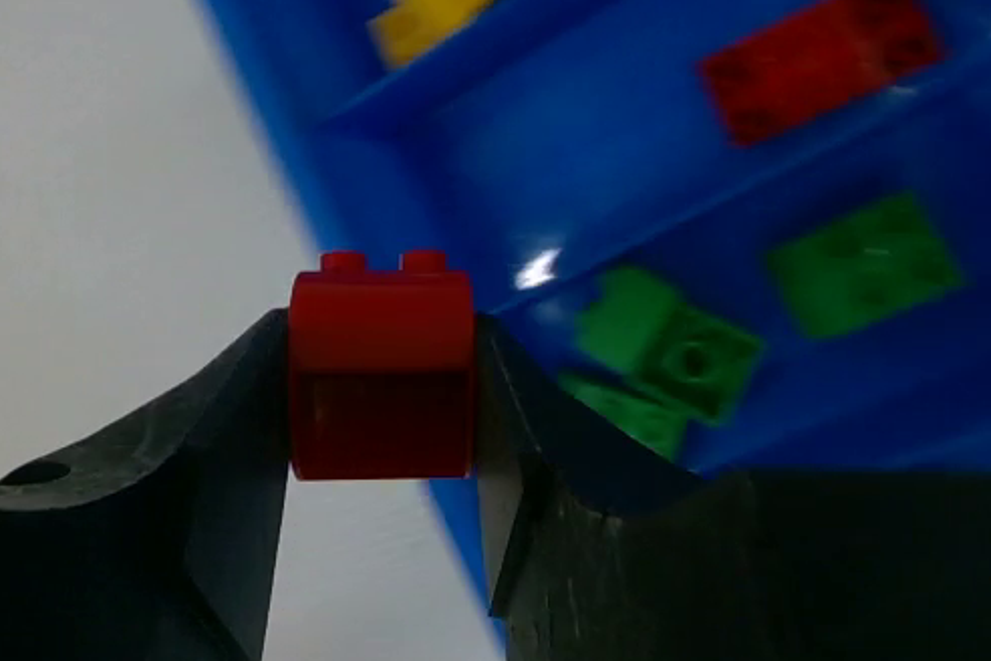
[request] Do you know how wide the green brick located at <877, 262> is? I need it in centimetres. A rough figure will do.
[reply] 3 cm.
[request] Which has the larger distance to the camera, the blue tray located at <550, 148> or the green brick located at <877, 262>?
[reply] The blue tray.
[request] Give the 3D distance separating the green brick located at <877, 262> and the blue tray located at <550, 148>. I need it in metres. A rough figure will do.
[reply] 0.12 m.
